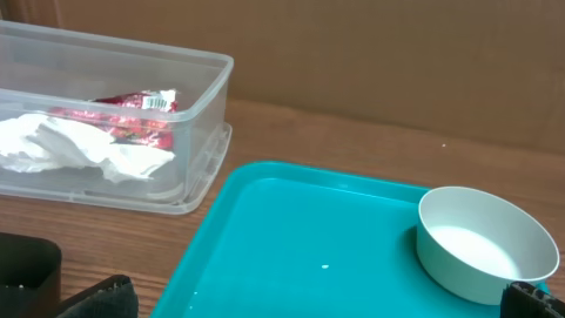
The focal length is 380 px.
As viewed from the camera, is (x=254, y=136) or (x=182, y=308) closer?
(x=182, y=308)

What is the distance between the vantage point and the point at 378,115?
59.5cm

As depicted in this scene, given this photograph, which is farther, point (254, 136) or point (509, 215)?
point (254, 136)

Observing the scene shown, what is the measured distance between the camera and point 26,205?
364 millimetres

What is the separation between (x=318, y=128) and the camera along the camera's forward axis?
0.56 meters

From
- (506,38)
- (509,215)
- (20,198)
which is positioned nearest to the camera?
(509,215)

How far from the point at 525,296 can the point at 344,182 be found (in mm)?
342

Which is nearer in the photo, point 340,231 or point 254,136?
point 340,231

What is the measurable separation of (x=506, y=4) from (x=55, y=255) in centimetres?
57.3

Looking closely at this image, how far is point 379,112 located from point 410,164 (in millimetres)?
129

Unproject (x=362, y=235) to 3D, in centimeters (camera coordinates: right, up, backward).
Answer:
(7.8, -7.4, -36.4)

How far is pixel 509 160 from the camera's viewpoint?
538 mm

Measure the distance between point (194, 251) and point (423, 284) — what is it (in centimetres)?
19.3

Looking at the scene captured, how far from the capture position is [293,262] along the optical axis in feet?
1.07

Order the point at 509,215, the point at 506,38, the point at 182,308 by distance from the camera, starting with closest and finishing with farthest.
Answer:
the point at 182,308, the point at 509,215, the point at 506,38

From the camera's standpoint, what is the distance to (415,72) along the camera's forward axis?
0.55m

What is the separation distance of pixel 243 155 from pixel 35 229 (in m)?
0.22

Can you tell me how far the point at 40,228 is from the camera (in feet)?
1.12

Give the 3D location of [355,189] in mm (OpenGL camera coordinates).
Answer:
(82, -34, -421)

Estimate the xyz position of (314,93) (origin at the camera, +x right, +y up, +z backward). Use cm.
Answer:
(5.1, 10.3, -59.7)

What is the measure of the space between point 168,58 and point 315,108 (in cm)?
24.2

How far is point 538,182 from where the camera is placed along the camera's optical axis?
0.49 metres

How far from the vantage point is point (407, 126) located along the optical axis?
59.6 centimetres
